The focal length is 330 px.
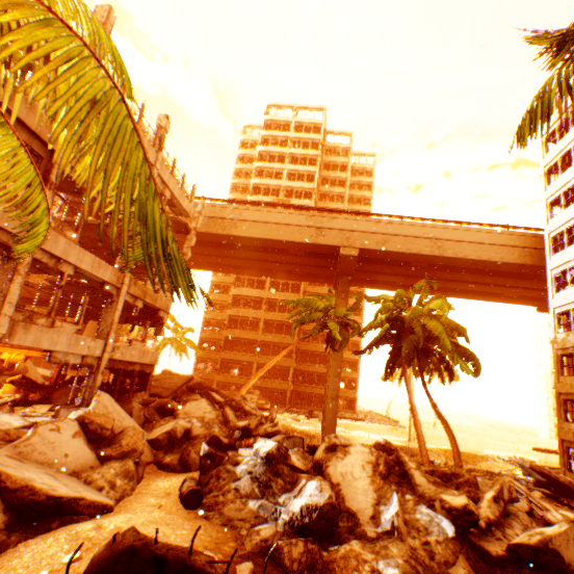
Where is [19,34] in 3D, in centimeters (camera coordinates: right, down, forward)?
(-206, -195, 274)

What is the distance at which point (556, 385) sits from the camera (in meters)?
22.1

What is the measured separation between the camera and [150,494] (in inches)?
364

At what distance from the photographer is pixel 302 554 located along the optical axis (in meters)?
6.58

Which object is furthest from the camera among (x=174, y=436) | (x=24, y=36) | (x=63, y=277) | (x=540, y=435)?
(x=540, y=435)

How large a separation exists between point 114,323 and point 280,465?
9.51 m

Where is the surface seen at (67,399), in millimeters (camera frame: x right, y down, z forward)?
(-10418, 5386, 16099)

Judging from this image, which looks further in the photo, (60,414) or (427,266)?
(427,266)

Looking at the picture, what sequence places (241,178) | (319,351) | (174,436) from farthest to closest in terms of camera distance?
(241,178), (319,351), (174,436)

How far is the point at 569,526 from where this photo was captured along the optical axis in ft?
21.2

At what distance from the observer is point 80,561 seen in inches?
215

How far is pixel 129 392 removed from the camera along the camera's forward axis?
16.8 m

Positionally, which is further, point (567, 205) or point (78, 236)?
point (567, 205)

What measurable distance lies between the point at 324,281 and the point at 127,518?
34.5 meters

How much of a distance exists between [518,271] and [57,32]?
35287 millimetres

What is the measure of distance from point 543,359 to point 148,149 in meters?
87.3

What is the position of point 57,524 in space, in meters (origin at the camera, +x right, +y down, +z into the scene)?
(-4.41, 4.60, 6.46)

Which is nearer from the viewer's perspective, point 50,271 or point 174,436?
point 174,436

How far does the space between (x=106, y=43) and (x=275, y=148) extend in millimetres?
53020

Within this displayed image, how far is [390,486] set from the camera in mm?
8914

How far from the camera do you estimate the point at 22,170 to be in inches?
162

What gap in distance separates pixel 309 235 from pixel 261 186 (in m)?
25.4

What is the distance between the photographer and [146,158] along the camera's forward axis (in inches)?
126
